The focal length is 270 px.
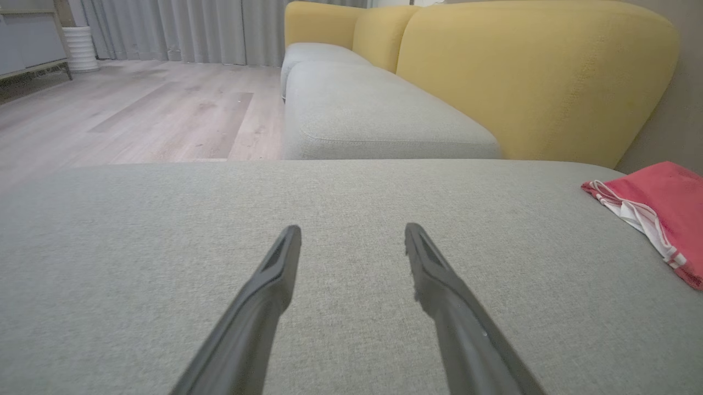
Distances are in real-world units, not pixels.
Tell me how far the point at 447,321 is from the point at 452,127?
2.370 ft

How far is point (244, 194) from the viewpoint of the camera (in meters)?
0.309

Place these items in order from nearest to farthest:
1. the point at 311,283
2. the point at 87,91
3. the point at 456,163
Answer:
1. the point at 311,283
2. the point at 456,163
3. the point at 87,91

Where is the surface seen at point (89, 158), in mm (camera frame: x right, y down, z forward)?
(-1102, -214, 1083)

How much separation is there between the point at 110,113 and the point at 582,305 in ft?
7.185

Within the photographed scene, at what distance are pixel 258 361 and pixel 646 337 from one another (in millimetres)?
301

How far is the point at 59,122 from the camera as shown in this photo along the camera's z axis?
1.372 metres

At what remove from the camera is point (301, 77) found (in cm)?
109.4

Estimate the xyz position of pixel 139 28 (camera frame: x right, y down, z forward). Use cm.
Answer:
(-238.3, -203.5, 287.1)

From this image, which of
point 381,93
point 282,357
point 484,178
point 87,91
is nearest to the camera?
point 282,357

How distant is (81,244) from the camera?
0.227 m

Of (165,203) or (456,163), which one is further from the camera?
(456,163)

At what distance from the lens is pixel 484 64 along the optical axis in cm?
83.8

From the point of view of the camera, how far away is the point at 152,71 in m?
2.582

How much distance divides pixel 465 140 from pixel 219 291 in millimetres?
665

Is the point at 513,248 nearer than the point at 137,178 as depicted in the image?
Yes

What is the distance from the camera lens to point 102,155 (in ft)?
3.679

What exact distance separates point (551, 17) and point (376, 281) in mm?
823

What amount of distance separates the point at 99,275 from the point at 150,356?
93mm

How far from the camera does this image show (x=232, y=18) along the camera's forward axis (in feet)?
9.807

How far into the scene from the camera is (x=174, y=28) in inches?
115.84

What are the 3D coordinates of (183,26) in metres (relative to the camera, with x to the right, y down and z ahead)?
(-1.911, -2.083, 2.944)

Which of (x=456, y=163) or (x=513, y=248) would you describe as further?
(x=456, y=163)
